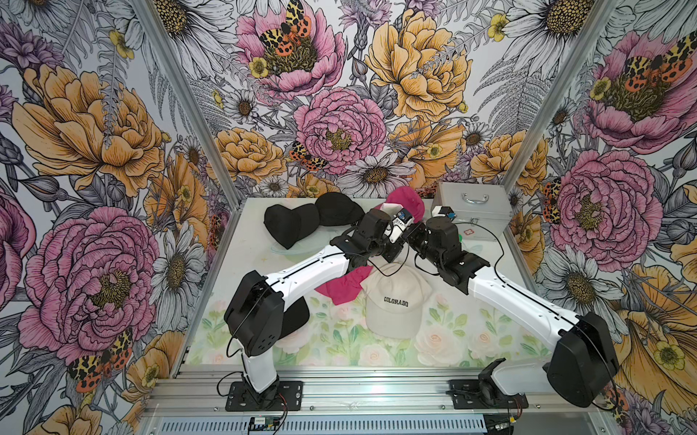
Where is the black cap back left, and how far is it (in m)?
(274, 216), 1.123 m
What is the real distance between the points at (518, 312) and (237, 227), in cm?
103.0
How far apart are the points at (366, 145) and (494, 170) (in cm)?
55.6
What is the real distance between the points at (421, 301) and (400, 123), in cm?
62.2
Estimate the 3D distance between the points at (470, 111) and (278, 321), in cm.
91.9
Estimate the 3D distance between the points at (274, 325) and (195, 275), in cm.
65.1
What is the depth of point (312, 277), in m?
0.54
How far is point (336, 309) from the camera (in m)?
0.92
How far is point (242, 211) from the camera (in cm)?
120.9
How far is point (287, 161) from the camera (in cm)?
112.1
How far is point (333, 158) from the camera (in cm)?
110.6
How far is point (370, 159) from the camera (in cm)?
111.2
